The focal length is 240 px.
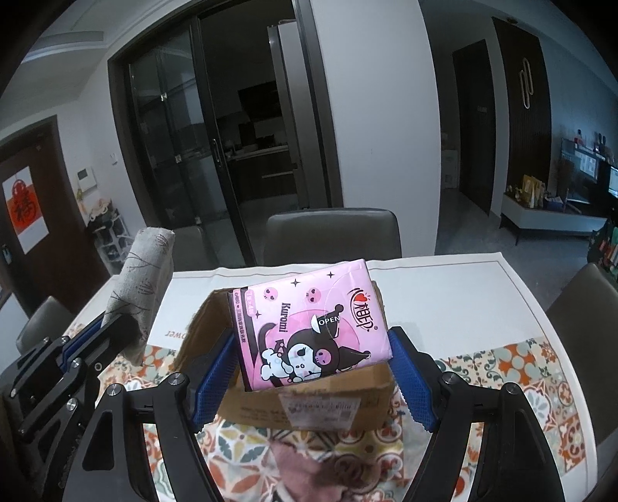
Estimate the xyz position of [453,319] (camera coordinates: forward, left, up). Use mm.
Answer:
(384, -264, -100)

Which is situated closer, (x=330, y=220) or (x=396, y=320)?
(x=396, y=320)

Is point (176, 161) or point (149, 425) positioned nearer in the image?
point (149, 425)

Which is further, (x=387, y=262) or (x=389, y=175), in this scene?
(x=389, y=175)

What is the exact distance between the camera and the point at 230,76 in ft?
8.133

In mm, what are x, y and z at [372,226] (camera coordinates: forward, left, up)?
(577, -150, 99)

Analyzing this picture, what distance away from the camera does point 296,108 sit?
1209 mm

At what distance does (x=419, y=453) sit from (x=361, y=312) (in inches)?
10.70

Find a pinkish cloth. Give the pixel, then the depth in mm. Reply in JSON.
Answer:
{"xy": [328, 467], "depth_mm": 222}

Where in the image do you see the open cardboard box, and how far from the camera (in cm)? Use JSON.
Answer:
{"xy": [309, 402], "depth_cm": 19.3}

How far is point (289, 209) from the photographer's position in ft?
9.491

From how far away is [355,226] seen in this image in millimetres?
590

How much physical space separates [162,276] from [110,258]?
2.224m

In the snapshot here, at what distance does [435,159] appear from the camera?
42.98 inches

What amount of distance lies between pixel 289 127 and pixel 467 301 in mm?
1411

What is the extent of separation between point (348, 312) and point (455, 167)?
3.618 metres

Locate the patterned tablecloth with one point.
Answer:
(521,363)

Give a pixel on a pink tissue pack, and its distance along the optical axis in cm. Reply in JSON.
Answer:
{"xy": [309, 328], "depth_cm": 10.3}

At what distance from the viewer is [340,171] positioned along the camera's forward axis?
1.233m

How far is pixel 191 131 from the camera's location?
1250 millimetres

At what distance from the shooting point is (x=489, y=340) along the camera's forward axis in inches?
12.73
